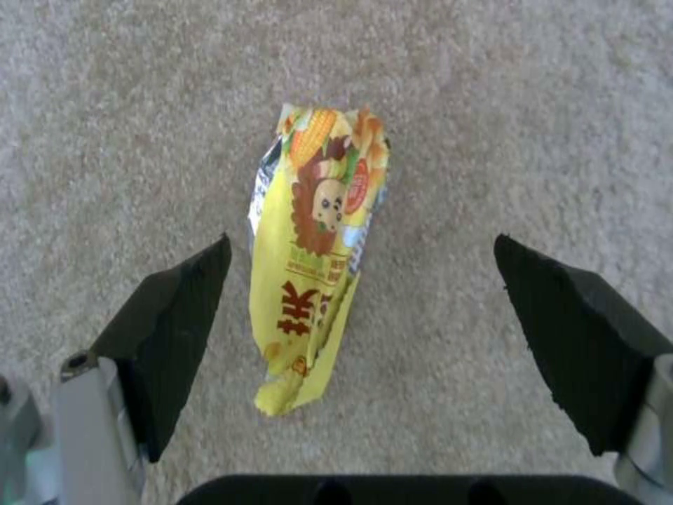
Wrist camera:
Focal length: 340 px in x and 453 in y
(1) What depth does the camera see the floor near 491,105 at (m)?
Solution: 0.180 m
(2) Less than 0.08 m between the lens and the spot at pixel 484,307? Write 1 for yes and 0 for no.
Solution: 0
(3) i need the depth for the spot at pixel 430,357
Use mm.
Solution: 172 mm
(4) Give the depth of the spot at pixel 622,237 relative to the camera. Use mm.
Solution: 171 mm
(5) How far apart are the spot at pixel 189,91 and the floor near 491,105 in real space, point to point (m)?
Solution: 0.166 m
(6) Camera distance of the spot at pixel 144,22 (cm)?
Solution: 19.3 cm
